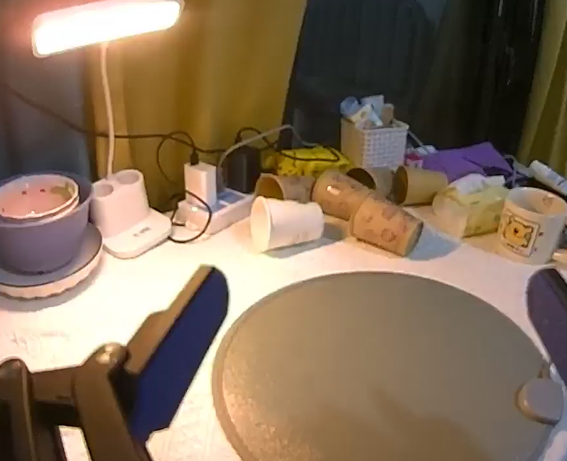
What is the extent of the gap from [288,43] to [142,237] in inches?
14.24

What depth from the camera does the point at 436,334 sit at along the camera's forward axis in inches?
15.11

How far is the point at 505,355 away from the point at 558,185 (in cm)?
44.0

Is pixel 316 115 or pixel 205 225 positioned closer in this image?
pixel 205 225

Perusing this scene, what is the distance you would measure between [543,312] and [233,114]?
22.30 inches

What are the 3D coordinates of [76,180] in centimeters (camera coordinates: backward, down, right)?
(-47.4, -5.3, -27.7)

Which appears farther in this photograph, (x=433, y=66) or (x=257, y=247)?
(x=433, y=66)

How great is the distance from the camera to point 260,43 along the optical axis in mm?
554

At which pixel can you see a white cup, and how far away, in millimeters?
(285, 224), 510 millimeters

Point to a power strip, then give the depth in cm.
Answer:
[220,211], 57.7 cm

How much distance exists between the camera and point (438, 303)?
1.411 feet

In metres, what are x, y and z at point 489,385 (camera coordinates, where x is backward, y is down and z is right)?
(-0.314, 0.151, 0.179)

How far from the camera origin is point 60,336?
35.5 centimetres

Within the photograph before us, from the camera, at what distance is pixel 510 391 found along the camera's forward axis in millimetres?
302

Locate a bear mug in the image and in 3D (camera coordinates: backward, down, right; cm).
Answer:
[536,226], at (-45.6, 0.4, 33.4)

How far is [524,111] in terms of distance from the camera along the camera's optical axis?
1083mm

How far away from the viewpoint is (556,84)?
98.6 centimetres

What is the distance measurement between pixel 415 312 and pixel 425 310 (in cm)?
1.3

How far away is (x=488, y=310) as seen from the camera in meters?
0.41

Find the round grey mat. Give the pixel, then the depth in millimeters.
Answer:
[377, 395], 320 millimeters

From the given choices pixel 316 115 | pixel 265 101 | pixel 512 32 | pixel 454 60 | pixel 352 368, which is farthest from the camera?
pixel 454 60

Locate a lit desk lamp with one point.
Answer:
(106,24)
